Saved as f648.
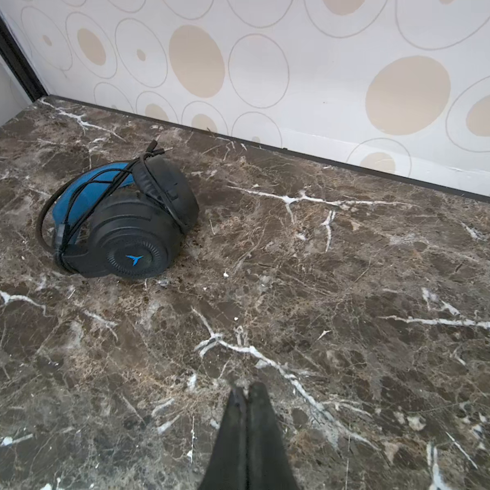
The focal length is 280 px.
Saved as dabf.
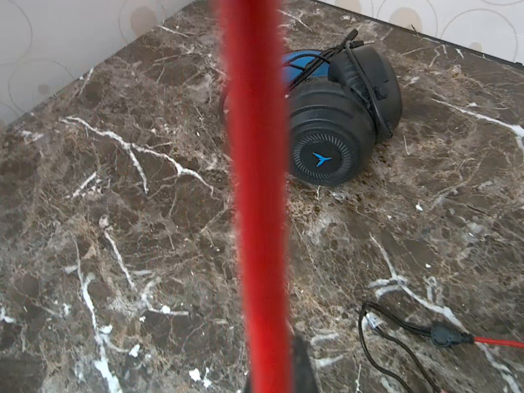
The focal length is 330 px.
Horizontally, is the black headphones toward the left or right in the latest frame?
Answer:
right
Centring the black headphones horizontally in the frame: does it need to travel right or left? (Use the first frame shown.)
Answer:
right
